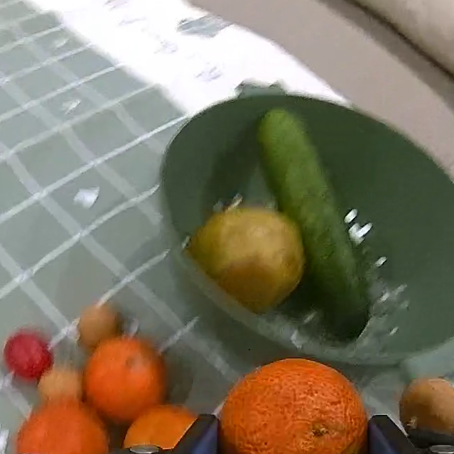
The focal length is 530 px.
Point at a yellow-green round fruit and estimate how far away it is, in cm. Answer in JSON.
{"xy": [251, 258], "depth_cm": 27.5}
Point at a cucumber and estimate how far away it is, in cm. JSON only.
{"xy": [311, 212], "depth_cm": 31.1}
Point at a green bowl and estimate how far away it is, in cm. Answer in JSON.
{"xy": [226, 126], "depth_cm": 31.8}
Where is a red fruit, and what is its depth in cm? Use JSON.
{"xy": [28, 355], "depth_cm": 24.6}
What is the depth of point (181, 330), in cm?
30.2
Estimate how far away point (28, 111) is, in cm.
36.1
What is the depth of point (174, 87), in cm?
42.4
